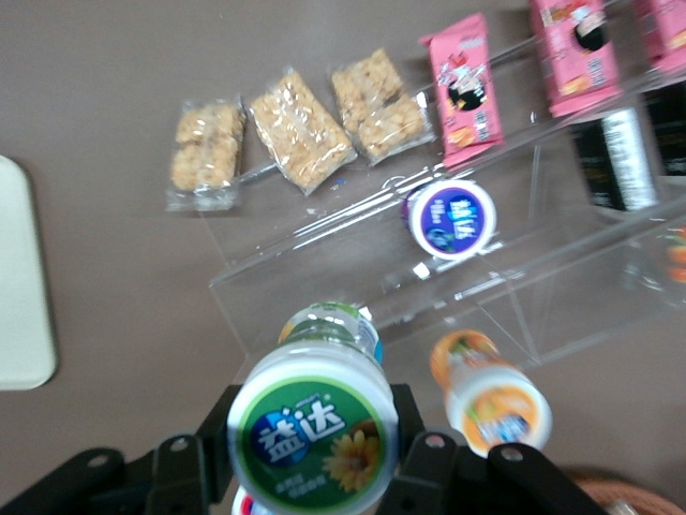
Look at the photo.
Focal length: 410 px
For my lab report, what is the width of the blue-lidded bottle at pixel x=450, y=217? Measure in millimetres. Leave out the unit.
58

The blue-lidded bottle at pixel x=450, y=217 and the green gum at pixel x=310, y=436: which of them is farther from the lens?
blue-lidded bottle

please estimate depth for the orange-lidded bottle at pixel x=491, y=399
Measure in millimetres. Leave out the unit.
233

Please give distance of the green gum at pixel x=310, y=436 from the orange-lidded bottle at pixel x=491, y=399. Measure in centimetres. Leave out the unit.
14.6

